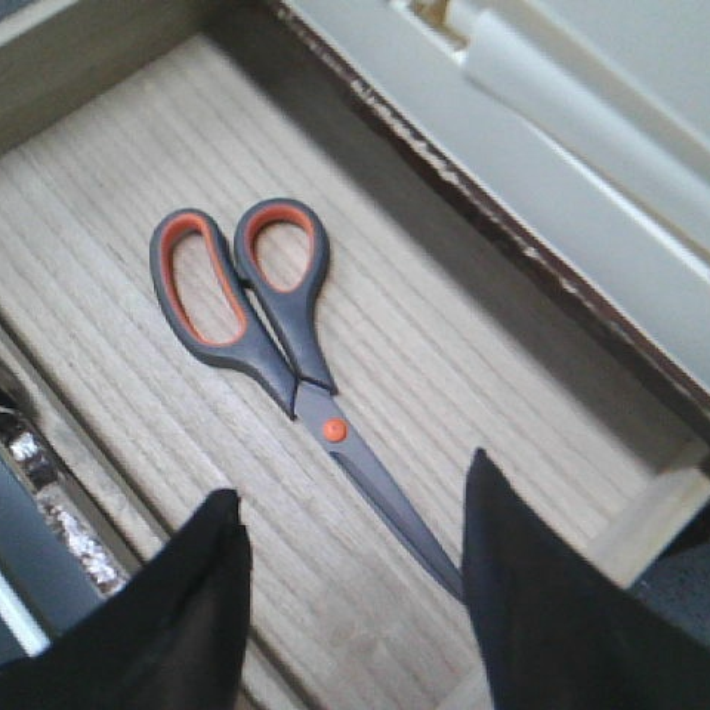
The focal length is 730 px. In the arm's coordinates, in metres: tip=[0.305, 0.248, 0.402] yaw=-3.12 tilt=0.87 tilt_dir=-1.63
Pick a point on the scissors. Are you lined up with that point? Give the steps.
Scissors: at (296, 377)
Spot straight below the gripper: (326, 651)
Error right in the image ≈ -0.012 m
Error up in the image ≈ 0.100 m
Image right, in the arm's axes = (cos(yaw), sin(yaw)) = (cos(-3.12), sin(-3.12)) = (-1.000, -0.022)
Image up, in the arm's axes = (-sin(yaw), cos(yaw)) = (0.022, -1.000)
Move = error right × image right + error up × image up = -0.012 × (-1.000, -0.022) + 0.100 × (0.022, -1.000) = (0.014, -0.100) m
New position = tip + move = (0.305, 0.248) + (0.014, -0.100) = (0.319, 0.148) m
Distance to move = √(0.014² + (-0.100)²) = 0.101 m
Lined up (within 0.02 m)? 0.101 ≥ 0.02, so no
